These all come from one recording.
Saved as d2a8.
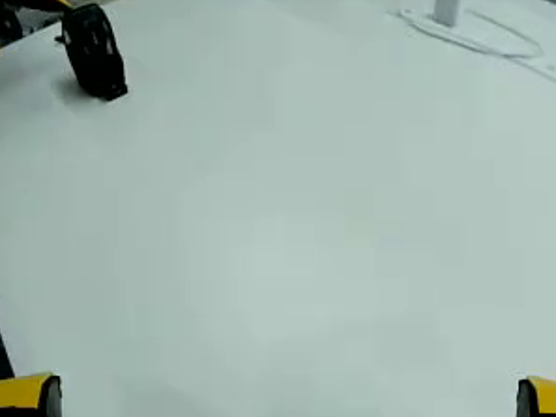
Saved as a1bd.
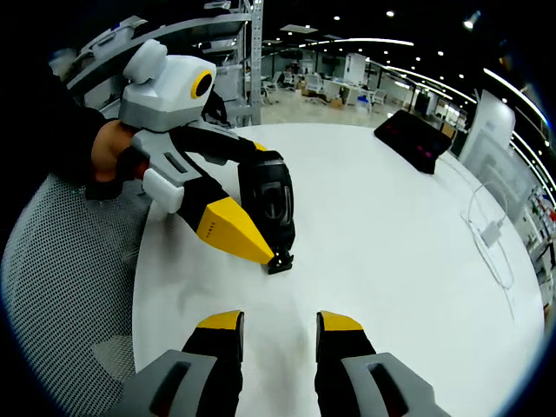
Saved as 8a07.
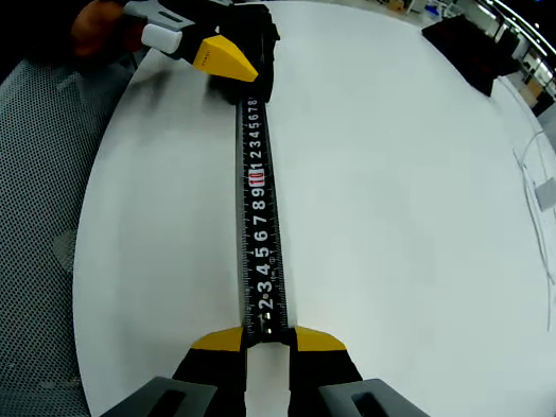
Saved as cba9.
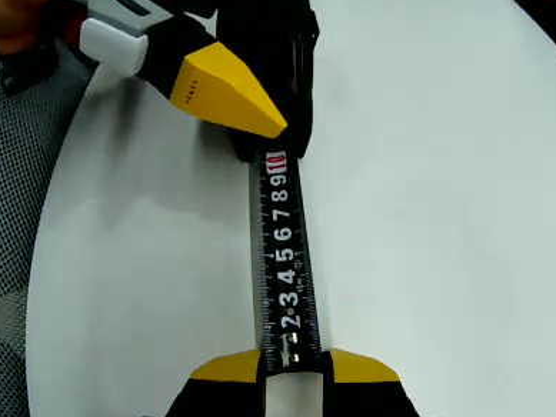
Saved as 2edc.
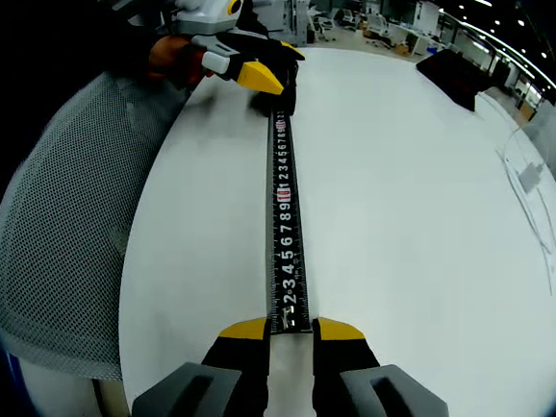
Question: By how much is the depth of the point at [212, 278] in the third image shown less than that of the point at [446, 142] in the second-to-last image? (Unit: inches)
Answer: 1.4 inches

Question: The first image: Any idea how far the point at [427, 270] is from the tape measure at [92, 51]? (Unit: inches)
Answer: 13.9 inches

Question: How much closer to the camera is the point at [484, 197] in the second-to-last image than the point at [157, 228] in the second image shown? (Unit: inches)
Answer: 2.2 inches

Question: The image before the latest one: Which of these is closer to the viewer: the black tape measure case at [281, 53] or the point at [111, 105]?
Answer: The black tape measure case at [281, 53]

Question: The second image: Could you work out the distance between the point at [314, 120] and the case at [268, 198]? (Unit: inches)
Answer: 114.6 inches

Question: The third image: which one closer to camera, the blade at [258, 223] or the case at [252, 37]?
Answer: The blade

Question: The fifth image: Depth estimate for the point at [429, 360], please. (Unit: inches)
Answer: 3.6 inches

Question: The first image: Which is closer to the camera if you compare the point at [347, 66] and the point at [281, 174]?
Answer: The point at [281, 174]

